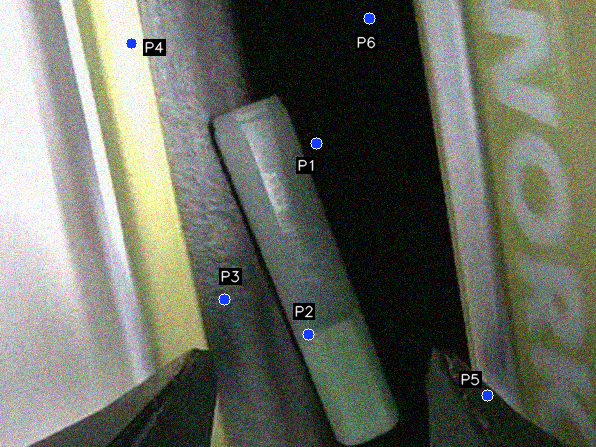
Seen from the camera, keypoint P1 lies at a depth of 241 millimeters.
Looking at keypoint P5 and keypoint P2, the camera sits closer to keypoint P5.
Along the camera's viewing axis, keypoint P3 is 244 millimeters out.
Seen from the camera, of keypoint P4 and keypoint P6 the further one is keypoint P6.
